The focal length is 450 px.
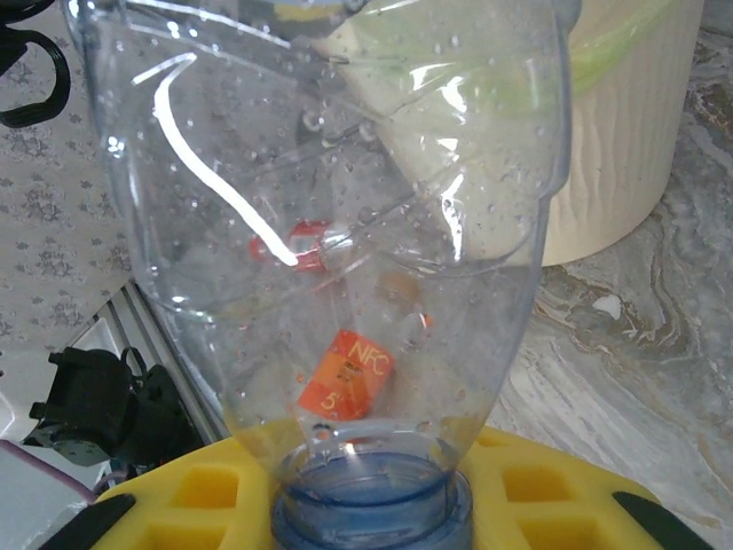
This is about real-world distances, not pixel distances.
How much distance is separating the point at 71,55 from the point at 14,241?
9.85 inches

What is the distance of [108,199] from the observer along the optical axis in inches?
24.88

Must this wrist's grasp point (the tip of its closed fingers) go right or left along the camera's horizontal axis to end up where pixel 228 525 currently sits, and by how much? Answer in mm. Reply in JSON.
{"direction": "left", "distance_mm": 19}

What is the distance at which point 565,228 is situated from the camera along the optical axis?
0.342 metres

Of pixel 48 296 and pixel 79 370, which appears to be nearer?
pixel 79 370

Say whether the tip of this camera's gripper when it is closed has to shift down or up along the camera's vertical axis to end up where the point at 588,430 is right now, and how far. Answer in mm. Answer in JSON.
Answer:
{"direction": "down", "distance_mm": 73}

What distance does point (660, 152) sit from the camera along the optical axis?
0.318 metres

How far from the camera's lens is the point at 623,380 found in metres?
0.318

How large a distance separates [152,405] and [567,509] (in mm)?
482

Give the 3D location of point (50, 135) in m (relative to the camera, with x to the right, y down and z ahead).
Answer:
(-0.400, -0.176, 0.558)

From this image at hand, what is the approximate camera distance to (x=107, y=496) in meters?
0.064

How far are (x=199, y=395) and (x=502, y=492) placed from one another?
1.647 feet

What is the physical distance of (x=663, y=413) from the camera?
0.975ft

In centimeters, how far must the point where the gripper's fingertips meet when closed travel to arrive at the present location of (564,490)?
3.8

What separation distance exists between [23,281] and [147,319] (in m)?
0.174

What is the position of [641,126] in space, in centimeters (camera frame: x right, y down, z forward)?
(17.2, -9.4, 27.9)

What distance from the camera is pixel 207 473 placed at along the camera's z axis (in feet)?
0.233

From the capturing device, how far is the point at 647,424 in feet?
0.977

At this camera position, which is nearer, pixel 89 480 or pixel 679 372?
pixel 679 372

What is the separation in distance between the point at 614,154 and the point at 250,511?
1.006 ft

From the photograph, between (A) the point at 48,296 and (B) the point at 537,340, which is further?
(A) the point at 48,296

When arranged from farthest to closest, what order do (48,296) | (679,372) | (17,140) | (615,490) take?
(48,296), (17,140), (679,372), (615,490)

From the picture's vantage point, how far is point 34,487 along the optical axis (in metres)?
0.547

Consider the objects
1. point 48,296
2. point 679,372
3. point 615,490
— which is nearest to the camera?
point 615,490

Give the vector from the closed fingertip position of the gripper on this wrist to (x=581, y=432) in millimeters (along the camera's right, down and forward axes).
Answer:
(149, 75, 220)

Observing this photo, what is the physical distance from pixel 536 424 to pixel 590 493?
0.291 metres

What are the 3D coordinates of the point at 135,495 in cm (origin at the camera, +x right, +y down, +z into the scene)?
(-3.3, 3.2, 6.4)
